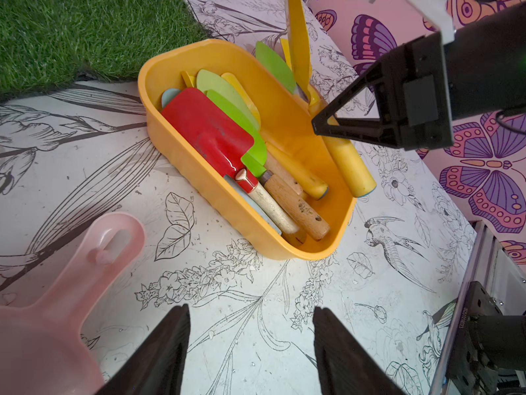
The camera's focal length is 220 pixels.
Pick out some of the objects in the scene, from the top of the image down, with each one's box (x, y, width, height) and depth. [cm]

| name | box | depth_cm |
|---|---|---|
| yellow plastic bin | [138, 40, 217, 220] | 28.6 |
| red garden trowel | [161, 88, 145, 159] | 21.9 |

